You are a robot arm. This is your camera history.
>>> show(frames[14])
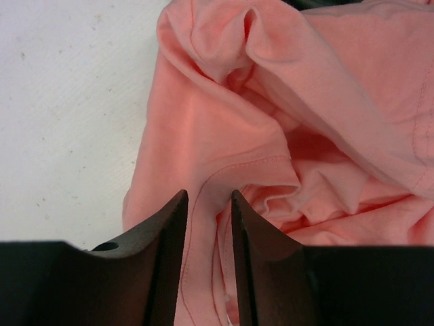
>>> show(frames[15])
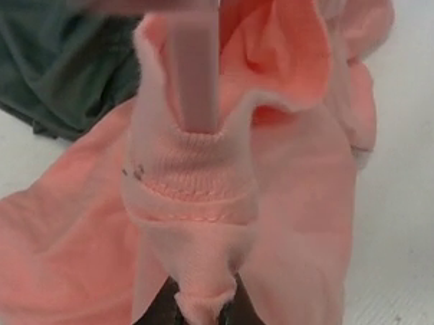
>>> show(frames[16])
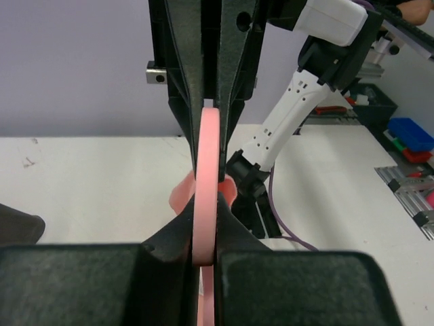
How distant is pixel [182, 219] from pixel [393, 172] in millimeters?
around 892 mm
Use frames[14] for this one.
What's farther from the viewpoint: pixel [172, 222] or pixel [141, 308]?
pixel [172, 222]
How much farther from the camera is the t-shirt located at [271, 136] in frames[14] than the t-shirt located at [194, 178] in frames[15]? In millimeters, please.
51 mm
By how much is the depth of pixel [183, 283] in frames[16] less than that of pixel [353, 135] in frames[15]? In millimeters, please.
355 mm
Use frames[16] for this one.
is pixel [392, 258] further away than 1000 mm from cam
no
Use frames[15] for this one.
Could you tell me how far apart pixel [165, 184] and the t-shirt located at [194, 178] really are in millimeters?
around 6 mm
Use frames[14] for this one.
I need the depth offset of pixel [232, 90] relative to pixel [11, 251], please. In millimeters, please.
around 145 mm
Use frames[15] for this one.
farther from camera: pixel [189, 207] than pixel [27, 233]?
no
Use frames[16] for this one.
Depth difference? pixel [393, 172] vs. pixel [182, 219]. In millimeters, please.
around 705 mm
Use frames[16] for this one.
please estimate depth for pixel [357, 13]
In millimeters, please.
around 363 mm
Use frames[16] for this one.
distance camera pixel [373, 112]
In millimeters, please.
around 2501 mm
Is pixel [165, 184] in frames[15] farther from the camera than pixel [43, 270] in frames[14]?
yes
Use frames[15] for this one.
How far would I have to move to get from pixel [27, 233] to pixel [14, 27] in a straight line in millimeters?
around 166 mm
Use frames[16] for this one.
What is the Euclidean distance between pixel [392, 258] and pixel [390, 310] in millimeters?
around 709 mm
